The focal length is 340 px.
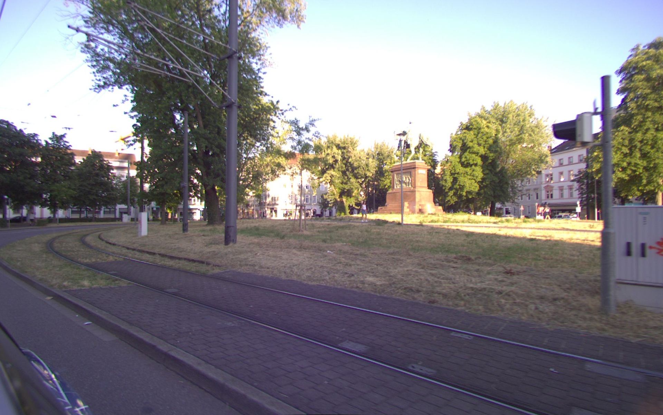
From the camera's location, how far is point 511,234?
604 inches

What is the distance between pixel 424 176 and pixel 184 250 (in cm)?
3126

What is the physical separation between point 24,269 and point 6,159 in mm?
46449

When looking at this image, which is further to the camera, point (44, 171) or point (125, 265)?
point (44, 171)

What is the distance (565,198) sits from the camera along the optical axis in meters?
77.3

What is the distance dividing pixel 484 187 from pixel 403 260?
46764mm

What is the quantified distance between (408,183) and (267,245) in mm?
28923

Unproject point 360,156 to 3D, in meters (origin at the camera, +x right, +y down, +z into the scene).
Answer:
(6.65, -9.39, 67.25)

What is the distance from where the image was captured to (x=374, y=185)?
74.7 m

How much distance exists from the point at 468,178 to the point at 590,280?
45.9 metres

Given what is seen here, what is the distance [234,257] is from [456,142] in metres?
47.7

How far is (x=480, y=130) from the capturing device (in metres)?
49.7

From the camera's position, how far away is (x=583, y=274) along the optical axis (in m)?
6.50

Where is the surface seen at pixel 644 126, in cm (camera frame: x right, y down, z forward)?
(2681, -656, 2900)

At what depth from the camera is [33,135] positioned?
47359 millimetres

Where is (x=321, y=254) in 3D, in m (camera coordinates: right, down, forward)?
(-0.13, 1.30, 9.55)

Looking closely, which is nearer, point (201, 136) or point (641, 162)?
point (201, 136)

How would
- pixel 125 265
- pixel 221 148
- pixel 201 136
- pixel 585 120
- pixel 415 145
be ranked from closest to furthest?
pixel 585 120, pixel 125 265, pixel 201 136, pixel 221 148, pixel 415 145

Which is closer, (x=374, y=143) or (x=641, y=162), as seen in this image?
(x=641, y=162)

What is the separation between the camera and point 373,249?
10989 millimetres

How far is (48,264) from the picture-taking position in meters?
10.3

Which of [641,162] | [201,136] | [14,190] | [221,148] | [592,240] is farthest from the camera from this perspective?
[14,190]

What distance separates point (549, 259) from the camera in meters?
8.55
